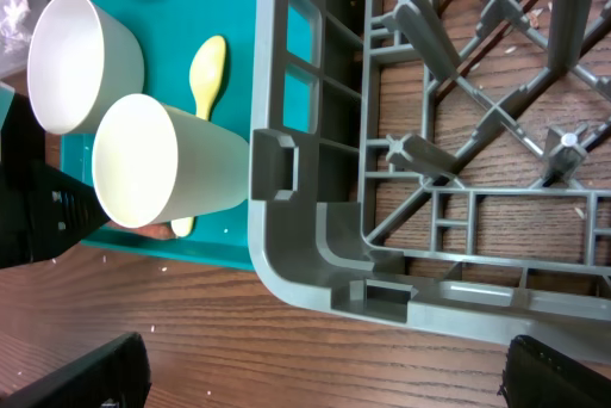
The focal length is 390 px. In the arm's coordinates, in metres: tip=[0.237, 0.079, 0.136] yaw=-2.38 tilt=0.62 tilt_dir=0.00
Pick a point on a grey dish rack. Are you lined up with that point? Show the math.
Grey dish rack: pixel (326, 266)
Spot straight below the gripper: (389, 308)
Offset right in the picture ≈ -0.040 m
Offset up in the picture ≈ 0.009 m
Picture right, in the arm's axes = (cos(yaw), sin(yaw)) = (cos(-2.38), sin(-2.38)) = (-0.724, -0.690)
Picture up, in the arm's axes = (-sin(yaw), cos(yaw)) = (0.690, -0.724)
Move = offset right * picture right + offset up * picture up = -0.040 * (-0.724, -0.690) + 0.009 * (0.690, -0.724) = (0.035, 0.021) m
New position = tip + move = (0.237, 0.079) + (0.035, 0.021) = (0.272, 0.100) m
Distance to move = sqrt(0.035^2 + 0.021^2) = 0.041 m
Lined up (within 0.02 m)? 0.041 >= 0.02, so no
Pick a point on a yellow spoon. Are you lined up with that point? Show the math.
Yellow spoon: pixel (205, 75)
Spot straight below the gripper: (389, 308)
Offset right in the picture ≈ -0.175 m
Offset up in the picture ≈ 0.137 m
Picture right, in the arm's axes = (cos(yaw), sin(yaw)) = (cos(-2.38), sin(-2.38)) = (-0.724, -0.690)
Picture up, in the arm's axes = (-sin(yaw), cos(yaw)) = (0.690, -0.724)
Move = offset right * picture right + offset up * picture up = -0.175 * (-0.724, -0.690) + 0.137 * (0.690, -0.724) = (0.221, 0.022) m
New position = tip + move = (0.237, 0.079) + (0.221, 0.022) = (0.458, 0.101) m
Distance to move = sqrt(0.221^2 + 0.022^2) = 0.222 m
Lined up (within 0.02 m)? 0.222 >= 0.02, so no
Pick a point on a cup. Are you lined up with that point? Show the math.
Cup: pixel (86, 57)
Spot straight below the gripper: (389, 308)
Offset right in the picture ≈ -0.306 m
Offset up in the picture ≈ 0.169 m
Picture right, in the arm's axes = (cos(yaw), sin(yaw)) = (cos(-2.38), sin(-2.38)) = (-0.724, -0.690)
Picture up, in the arm's axes = (-sin(yaw), cos(yaw)) = (0.690, -0.724)
Move = offset right * picture right + offset up * picture up = -0.306 * (-0.724, -0.690) + 0.169 * (0.690, -0.724) = (0.338, 0.089) m
New position = tip + move = (0.237, 0.079) + (0.338, 0.089) = (0.575, 0.168) m
Distance to move = sqrt(0.338^2 + 0.089^2) = 0.350 m
Lined up (within 0.02 m)? 0.350 >= 0.02, so no
